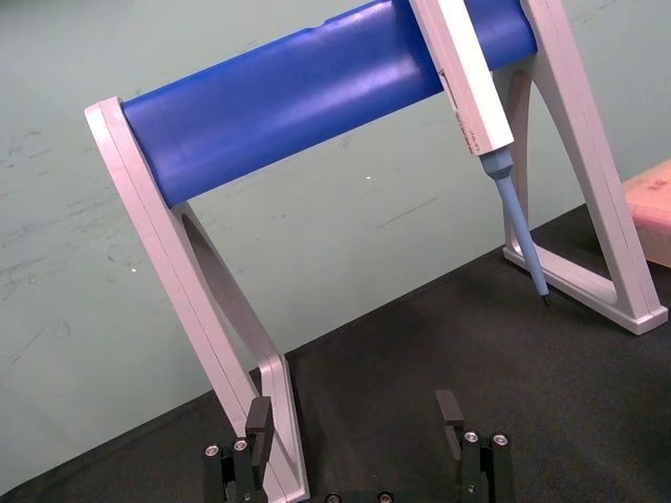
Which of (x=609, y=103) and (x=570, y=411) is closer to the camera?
(x=570, y=411)

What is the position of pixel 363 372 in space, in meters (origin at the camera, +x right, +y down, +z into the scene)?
(0.021, 0.104, 0.358)

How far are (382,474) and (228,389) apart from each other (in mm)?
111

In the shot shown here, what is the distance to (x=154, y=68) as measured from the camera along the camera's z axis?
580mm

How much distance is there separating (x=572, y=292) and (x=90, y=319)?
67.7cm

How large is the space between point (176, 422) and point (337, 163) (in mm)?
442

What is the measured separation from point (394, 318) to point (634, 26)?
73.5 centimetres

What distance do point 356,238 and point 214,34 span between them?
37.7cm

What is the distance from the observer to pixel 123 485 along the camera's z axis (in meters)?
0.334

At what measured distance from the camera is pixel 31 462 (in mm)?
726

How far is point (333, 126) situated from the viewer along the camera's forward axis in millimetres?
264

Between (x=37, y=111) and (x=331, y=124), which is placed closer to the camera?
(x=331, y=124)

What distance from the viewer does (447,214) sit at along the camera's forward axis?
2.417 feet

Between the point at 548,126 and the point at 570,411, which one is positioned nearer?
the point at 570,411

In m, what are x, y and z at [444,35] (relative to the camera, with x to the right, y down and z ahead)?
(0.059, -0.122, 0.231)

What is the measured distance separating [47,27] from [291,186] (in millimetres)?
381

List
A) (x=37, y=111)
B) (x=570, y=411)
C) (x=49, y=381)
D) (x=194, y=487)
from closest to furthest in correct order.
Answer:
(x=570, y=411), (x=194, y=487), (x=37, y=111), (x=49, y=381)

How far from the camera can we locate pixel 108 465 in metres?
0.363

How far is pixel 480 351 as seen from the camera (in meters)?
0.324

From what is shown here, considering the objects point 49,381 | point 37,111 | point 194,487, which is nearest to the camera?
point 194,487

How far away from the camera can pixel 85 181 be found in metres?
0.596

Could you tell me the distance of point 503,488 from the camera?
0.395 feet

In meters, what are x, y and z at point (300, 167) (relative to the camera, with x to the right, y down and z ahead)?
(-0.061, -0.134, 0.658)
